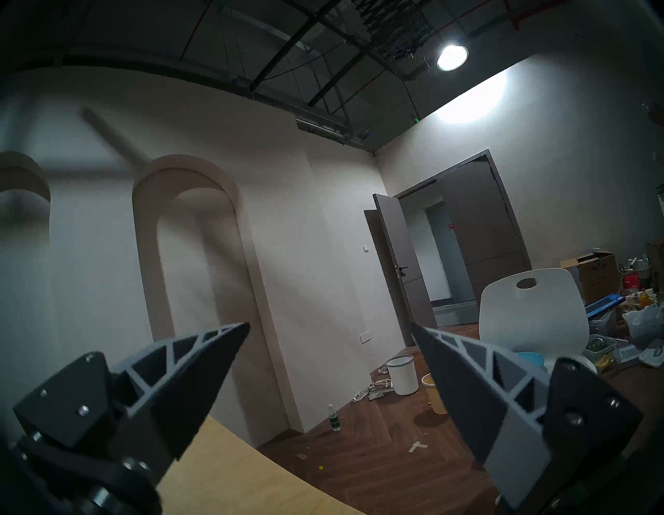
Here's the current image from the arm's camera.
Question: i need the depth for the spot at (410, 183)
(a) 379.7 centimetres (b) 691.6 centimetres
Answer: (a) 379.7 centimetres

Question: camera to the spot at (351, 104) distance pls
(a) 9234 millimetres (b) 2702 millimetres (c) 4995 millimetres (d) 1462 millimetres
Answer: (c) 4995 millimetres

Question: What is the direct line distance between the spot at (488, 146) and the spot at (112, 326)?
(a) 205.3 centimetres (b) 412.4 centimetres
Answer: (b) 412.4 centimetres

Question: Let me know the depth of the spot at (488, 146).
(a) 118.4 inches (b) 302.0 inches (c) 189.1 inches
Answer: (a) 118.4 inches

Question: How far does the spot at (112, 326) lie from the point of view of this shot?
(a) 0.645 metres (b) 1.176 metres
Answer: (b) 1.176 metres

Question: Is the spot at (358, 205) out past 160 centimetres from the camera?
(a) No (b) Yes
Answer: (b) Yes

